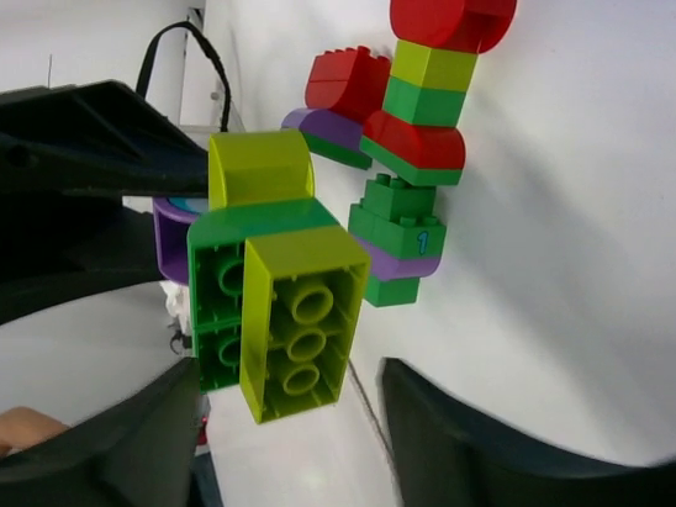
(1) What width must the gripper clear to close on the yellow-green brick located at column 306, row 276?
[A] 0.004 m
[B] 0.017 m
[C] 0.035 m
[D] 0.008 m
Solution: [C]
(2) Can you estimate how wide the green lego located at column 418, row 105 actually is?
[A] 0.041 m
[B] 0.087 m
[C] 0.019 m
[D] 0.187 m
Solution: [C]
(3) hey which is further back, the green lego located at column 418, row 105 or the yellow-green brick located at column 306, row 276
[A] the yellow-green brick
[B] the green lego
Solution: [B]
